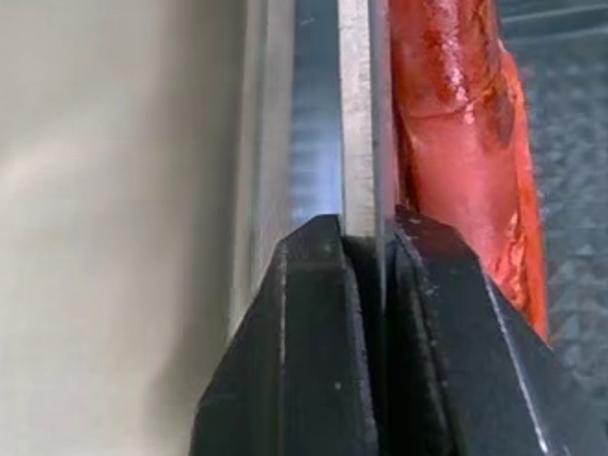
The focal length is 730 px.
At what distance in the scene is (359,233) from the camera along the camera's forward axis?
8.4 cm

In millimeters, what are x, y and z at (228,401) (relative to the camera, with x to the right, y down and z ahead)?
(-7, 15, 65)

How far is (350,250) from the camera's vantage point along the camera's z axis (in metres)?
0.084

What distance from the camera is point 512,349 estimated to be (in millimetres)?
66

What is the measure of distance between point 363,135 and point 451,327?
0.100 feet

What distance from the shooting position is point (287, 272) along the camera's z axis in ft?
0.255

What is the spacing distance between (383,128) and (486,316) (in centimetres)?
3.2

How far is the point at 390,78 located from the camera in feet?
0.309

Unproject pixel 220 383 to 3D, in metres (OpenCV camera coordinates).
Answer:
(-0.007, 0.014, 0.067)

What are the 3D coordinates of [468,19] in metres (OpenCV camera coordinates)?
(0.022, -0.028, 0.095)

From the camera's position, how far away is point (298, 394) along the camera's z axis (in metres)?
0.064

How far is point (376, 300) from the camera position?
0.079m

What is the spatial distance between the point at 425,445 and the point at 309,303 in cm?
1.8

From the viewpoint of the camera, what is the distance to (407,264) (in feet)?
0.246

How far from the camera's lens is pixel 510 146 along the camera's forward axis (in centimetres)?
11.1
